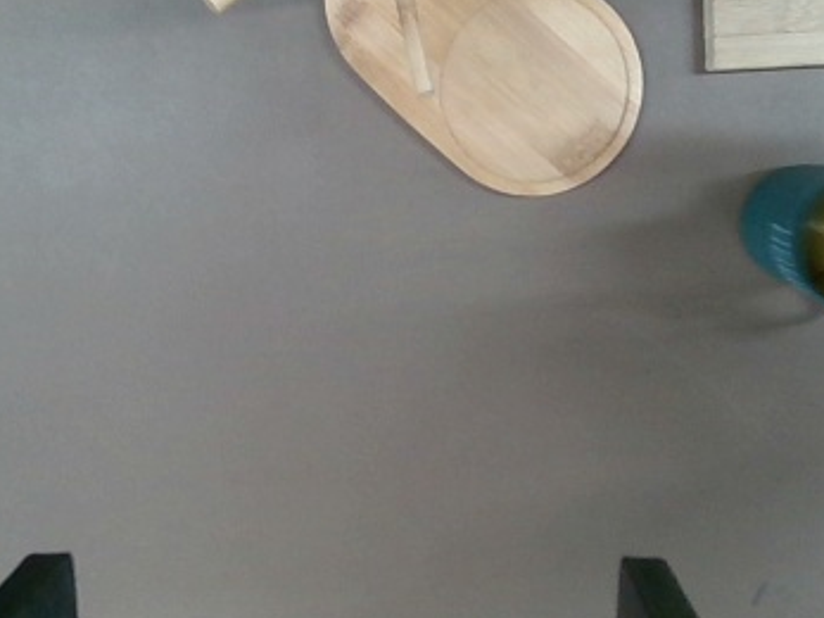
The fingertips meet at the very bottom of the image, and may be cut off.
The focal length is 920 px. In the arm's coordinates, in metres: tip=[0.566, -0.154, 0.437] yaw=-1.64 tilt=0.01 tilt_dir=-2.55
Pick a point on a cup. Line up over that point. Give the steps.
Cup: at (806, 234)
Where the gripper would land: (384, 291)
Error right in the image ≈ 0.240 m
Error up in the image ≈ 0.039 m
Image right, in the arm's axes = (cos(yaw), sin(yaw)) = (cos(-1.64), sin(-1.64)) = (-0.069, -0.998)
Image up, in the arm's axes = (-sin(yaw), cos(yaw)) = (0.998, -0.069)
Move = error right × image right + error up × image up = 0.240 × (-0.069, -0.998) + 0.039 × (0.998, -0.069) = (0.022, -0.242) m
New position = tip + move = (0.566, -0.154) + (0.022, -0.242) = (0.588, -0.396) m
Length of the move = √(0.022² + (-0.242)²) = 0.243 m
Lined up to begin with (within 0.02 m)? 0.243 ≥ 0.02, so no
